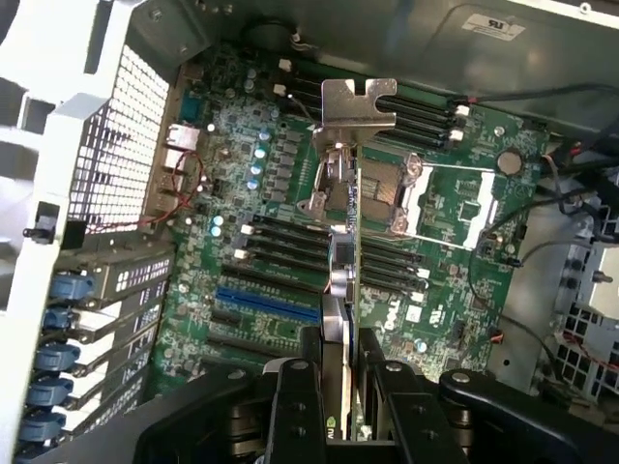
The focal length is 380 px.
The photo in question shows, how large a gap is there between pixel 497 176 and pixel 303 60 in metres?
0.189

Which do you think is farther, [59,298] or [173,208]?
[173,208]

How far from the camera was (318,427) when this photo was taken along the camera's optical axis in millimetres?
78

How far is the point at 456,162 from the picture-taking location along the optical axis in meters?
0.318

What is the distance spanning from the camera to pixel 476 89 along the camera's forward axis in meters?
0.292

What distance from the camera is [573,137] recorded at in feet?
1.060

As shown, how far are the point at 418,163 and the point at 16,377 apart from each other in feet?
0.961

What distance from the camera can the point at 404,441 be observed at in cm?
7.3

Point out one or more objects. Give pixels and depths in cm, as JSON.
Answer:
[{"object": "gpu", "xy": [346, 260], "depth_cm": 15.3}, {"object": "CPU socket", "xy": [388, 193], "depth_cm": 31.8}, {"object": "motherboard", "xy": [242, 144], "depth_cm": 31.8}]

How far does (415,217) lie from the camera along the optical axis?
306 mm

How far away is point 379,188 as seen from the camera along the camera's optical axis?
12.51 inches

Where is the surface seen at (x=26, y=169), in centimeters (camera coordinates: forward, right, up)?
(33.4, -25.0, 5.9)

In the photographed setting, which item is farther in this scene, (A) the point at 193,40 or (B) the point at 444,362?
(B) the point at 444,362

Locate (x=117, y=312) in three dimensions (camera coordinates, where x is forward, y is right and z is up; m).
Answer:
(0.242, -0.122, -0.049)

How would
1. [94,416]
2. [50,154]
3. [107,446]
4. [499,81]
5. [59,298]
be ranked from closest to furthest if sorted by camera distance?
[107,446], [50,154], [59,298], [94,416], [499,81]

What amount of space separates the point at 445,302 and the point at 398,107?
168mm

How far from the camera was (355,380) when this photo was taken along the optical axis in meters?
0.139

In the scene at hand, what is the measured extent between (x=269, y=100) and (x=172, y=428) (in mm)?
281
